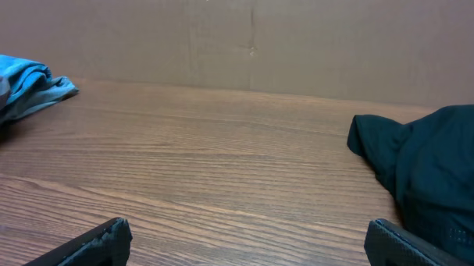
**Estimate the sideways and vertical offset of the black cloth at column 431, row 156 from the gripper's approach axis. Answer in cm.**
The alignment correction needed for the black cloth at column 431, row 156 in the gripper frame is 22.9 centimeters to the right and 7.9 centimeters down.

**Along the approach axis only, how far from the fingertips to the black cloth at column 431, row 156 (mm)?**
207 millimeters forward.

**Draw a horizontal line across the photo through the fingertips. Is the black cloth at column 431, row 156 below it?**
No.

